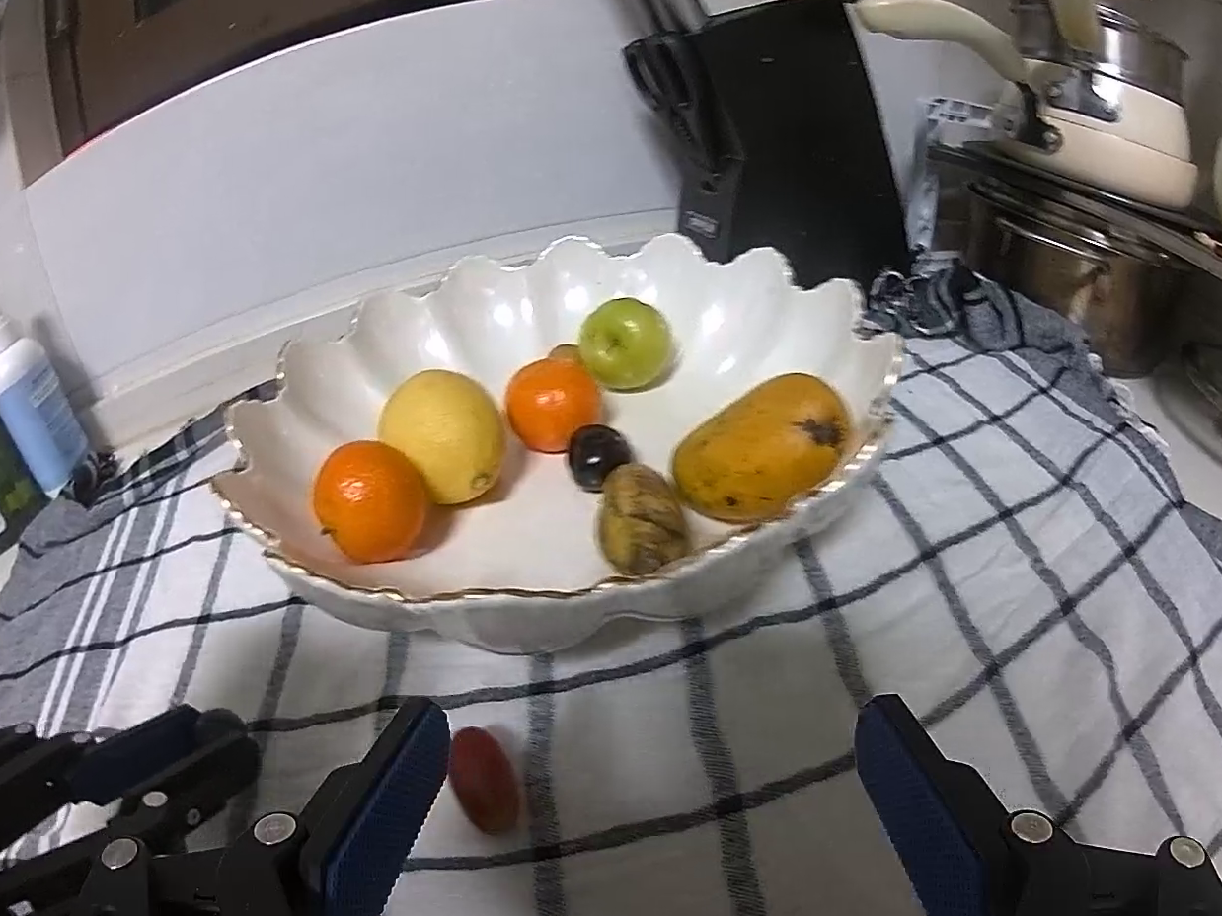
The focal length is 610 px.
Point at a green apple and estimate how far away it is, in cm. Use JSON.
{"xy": [623, 344], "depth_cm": 29.0}
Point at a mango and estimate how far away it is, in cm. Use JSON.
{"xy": [777, 442], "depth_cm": 19.8}
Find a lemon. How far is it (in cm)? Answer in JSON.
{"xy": [442, 420], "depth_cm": 22.2}
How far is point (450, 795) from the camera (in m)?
0.166
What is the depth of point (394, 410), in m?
0.227
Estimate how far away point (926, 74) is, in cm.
33.9
